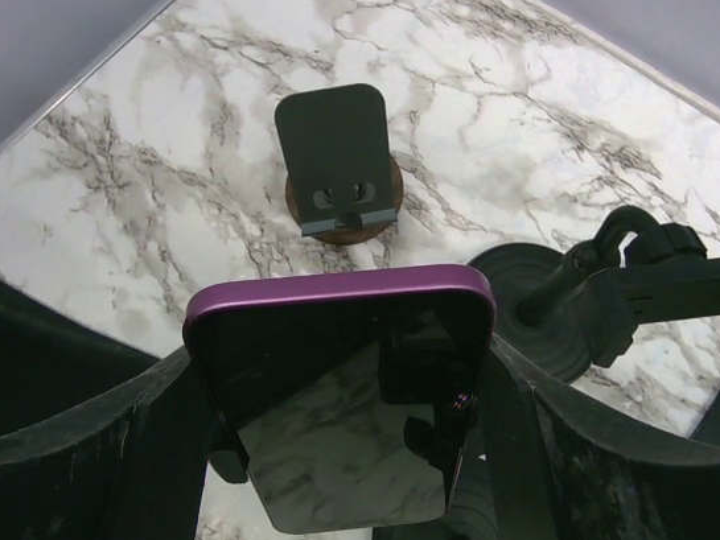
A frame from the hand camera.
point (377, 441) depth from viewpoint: 15 centimeters.
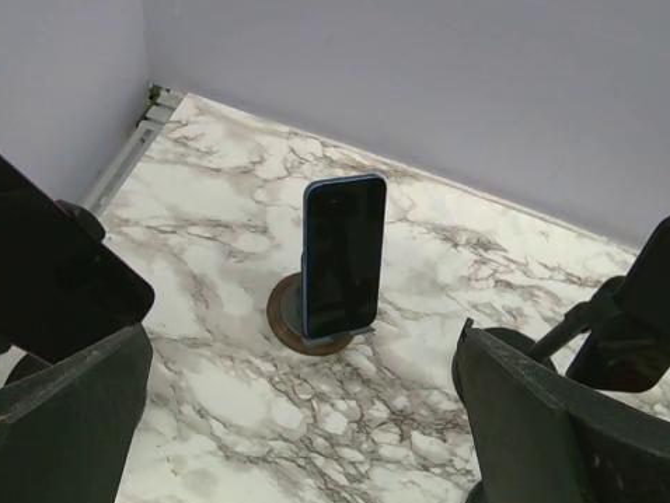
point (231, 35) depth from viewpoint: 64 centimeters.
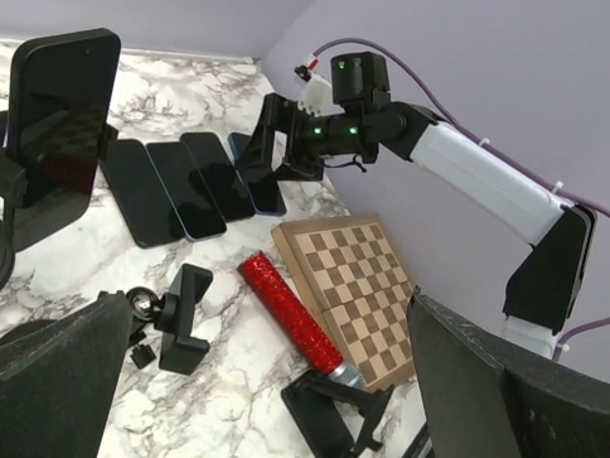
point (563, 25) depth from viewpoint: 74 centimeters.
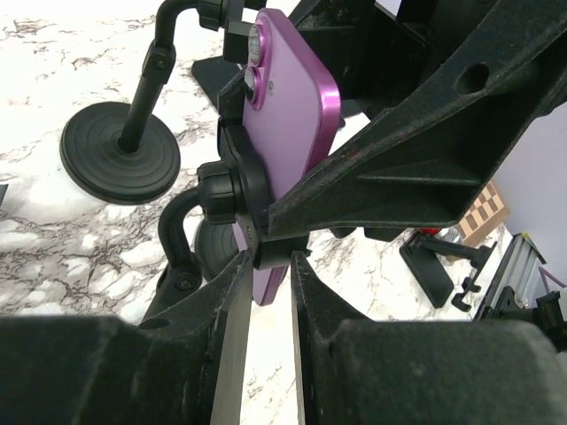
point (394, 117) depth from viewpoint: 11 centimeters.
